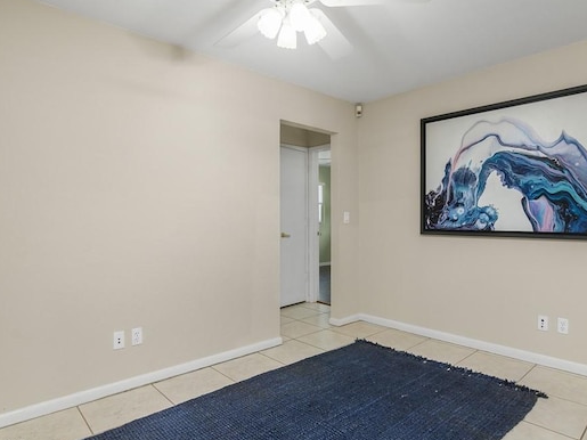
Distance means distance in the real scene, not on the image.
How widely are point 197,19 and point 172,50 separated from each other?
0.48 metres

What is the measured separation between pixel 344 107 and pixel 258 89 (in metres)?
1.19

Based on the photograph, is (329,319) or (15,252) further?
(329,319)

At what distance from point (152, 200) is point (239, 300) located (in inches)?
44.0

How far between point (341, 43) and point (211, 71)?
1.29 m

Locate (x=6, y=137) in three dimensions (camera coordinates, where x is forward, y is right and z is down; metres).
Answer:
(2.17, -1.63, -0.47)

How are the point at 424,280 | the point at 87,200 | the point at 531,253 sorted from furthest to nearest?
the point at 424,280 > the point at 531,253 > the point at 87,200

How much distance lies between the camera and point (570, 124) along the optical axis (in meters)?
2.62

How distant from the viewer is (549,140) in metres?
2.71

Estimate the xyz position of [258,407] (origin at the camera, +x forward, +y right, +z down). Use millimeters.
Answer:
(2291, -215, 1164)

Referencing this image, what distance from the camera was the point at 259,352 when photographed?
10.6ft

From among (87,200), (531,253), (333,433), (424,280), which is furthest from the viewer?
(424,280)

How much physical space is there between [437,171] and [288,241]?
7.17 ft

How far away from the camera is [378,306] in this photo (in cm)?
401

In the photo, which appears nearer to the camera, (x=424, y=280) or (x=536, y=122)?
(x=536, y=122)

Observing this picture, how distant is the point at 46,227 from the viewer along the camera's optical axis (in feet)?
7.52

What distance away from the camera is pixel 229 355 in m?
3.09

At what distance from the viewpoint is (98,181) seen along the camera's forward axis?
2466 millimetres

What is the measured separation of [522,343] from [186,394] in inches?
104

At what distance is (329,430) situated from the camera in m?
2.04

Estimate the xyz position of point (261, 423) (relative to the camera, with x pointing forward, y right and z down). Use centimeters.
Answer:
(212, -18, 117)

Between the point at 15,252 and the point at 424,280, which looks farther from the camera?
the point at 424,280

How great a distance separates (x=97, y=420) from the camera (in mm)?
2214
